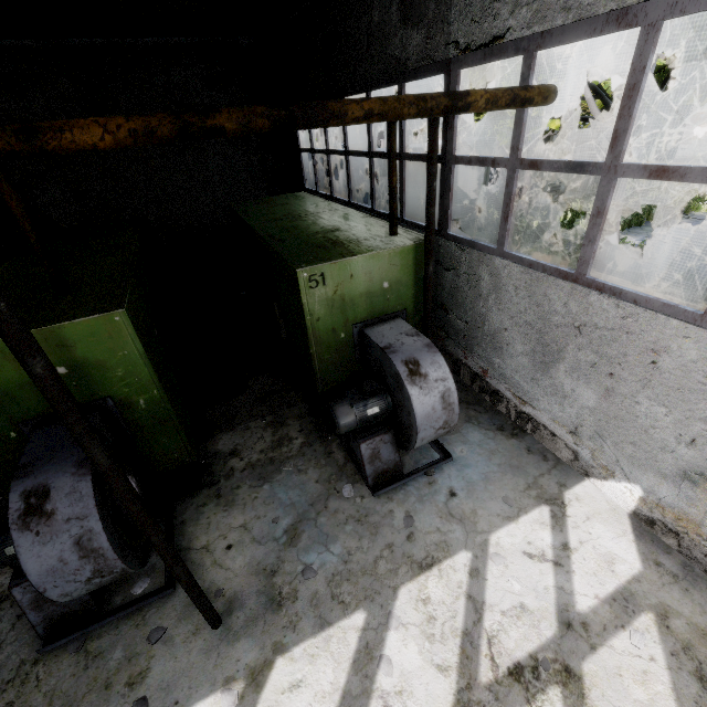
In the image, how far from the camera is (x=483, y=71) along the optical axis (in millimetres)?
16828

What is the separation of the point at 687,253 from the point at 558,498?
12.2m

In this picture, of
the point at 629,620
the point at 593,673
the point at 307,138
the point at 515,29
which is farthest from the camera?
the point at 307,138

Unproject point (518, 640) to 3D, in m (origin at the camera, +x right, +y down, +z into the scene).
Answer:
(1.65, 2.87, 3.53)

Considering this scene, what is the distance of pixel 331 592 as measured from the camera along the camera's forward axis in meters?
4.03

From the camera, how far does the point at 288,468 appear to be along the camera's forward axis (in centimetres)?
552

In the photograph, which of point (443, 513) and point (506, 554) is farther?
point (443, 513)

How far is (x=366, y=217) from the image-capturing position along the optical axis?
6438mm

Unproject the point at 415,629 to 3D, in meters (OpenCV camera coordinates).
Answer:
(0.65, 2.87, 3.68)

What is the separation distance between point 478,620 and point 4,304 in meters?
4.72

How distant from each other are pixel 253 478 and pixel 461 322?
4.46m

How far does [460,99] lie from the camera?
2.23m

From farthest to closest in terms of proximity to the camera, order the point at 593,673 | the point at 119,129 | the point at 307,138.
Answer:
the point at 307,138 → the point at 593,673 → the point at 119,129

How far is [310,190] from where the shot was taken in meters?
12.0

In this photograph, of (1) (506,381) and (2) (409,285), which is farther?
(1) (506,381)

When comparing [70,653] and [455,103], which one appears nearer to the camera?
[455,103]

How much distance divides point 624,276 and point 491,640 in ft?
35.2

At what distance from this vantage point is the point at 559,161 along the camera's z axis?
159 inches

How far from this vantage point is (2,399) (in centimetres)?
368

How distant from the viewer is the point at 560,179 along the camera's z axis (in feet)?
61.2

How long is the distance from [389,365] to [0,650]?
17.5 ft

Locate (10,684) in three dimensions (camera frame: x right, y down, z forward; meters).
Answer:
(-3.46, 3.34, 3.57)

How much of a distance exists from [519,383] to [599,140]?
794 inches
